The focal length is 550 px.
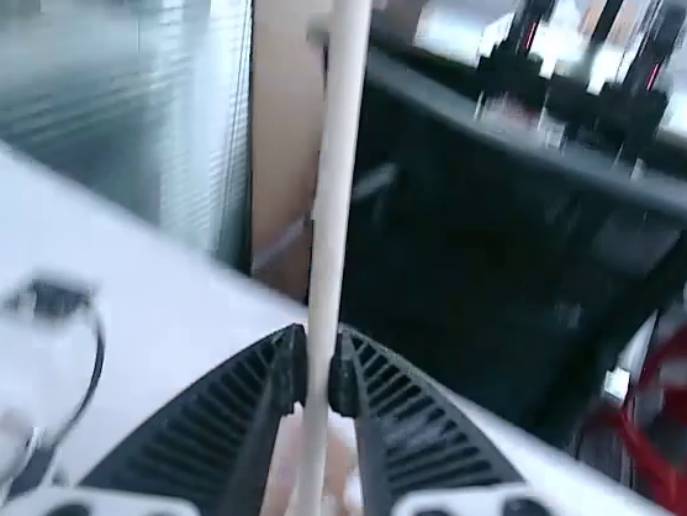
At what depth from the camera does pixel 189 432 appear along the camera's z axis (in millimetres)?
92

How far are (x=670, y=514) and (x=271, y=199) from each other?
108.2cm

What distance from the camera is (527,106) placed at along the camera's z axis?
120.1 centimetres

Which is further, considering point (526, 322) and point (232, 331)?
point (526, 322)

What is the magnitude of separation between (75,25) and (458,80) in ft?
2.647

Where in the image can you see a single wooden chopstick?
(339, 175)

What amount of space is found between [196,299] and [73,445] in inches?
6.60

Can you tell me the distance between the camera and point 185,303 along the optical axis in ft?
1.689

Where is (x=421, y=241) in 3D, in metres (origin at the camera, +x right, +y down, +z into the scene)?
(0.098, -0.021, 0.702)

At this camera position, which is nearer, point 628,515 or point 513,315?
point 628,515

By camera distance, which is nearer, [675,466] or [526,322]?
[526,322]

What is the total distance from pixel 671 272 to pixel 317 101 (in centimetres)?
90.0

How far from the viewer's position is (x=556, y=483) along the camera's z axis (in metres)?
0.440

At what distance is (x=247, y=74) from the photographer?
1.174 metres

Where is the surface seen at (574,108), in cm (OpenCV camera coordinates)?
(45.7, -29.7, 110.4)

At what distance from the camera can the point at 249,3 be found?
1073 mm

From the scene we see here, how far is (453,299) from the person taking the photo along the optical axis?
729 millimetres

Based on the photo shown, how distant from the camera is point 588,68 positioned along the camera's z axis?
1052 millimetres
